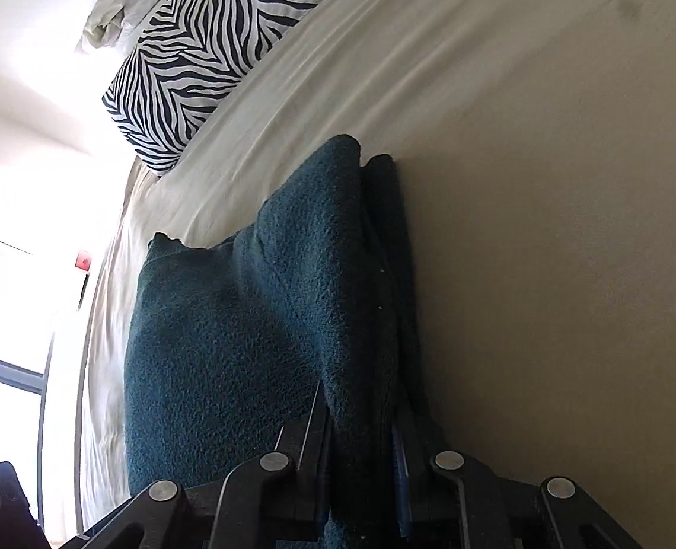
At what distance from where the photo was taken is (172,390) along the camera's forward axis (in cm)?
16.2

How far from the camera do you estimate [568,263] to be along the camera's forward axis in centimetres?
10.1

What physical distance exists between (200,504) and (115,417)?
47.1 centimetres

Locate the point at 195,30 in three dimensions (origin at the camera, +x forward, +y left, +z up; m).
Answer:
(0.519, 0.263, 0.443)

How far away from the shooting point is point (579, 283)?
0.10 metres

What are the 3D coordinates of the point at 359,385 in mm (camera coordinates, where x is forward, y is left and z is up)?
(99, -6, -31)

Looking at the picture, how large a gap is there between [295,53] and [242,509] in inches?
17.61

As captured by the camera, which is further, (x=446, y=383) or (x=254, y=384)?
(x=254, y=384)

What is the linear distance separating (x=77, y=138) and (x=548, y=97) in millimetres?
2555

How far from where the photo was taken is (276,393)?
135mm

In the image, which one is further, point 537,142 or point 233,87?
point 233,87

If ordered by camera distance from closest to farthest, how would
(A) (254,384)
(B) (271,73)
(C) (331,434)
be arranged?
(C) (331,434)
(A) (254,384)
(B) (271,73)

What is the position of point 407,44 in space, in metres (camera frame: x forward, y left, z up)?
(0.209, -0.044, 0.156)

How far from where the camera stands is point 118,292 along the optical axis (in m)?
0.62

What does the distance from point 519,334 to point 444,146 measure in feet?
0.31

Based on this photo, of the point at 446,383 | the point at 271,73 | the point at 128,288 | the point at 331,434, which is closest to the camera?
the point at 331,434

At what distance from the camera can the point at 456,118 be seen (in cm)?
15.7

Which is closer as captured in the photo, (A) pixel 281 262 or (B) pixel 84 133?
(A) pixel 281 262

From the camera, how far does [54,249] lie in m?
2.07

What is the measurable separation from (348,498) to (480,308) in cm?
7.6

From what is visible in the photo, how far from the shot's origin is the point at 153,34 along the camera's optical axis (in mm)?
543

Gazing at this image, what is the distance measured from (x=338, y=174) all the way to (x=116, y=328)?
56.6 cm

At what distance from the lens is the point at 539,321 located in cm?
10.2
